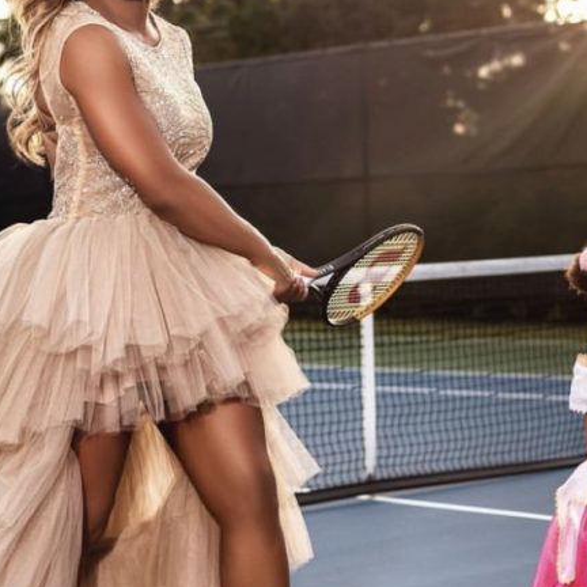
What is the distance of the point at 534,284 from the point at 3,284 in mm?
12890

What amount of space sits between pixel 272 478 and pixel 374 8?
2692cm

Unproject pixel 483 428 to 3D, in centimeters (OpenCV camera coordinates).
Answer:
(98, 70, 960)

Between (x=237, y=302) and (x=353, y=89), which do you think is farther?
(x=353, y=89)

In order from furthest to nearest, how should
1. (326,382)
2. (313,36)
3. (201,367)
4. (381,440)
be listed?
(313,36)
(326,382)
(381,440)
(201,367)

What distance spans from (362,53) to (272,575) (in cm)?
1401

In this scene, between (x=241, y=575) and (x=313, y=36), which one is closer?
(x=241, y=575)

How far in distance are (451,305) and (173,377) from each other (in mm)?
14040

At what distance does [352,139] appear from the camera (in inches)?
672

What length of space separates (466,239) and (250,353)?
41.5 feet

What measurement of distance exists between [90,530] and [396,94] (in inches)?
532

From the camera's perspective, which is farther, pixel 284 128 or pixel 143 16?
pixel 284 128

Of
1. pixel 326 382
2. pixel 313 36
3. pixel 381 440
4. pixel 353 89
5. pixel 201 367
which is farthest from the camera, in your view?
pixel 313 36

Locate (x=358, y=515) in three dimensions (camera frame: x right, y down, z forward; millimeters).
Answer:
(235, 808, 6733)

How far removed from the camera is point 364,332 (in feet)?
24.1

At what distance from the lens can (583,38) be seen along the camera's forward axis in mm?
15322

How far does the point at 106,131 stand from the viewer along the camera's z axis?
10.8 feet

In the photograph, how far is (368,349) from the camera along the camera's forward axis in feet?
24.7

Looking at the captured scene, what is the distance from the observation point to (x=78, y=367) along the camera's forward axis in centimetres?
333

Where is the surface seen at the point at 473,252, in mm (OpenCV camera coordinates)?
(1532, -349, 15890)

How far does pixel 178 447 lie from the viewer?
3.46 meters

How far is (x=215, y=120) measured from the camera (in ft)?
60.8

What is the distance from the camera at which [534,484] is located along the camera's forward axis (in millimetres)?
7421
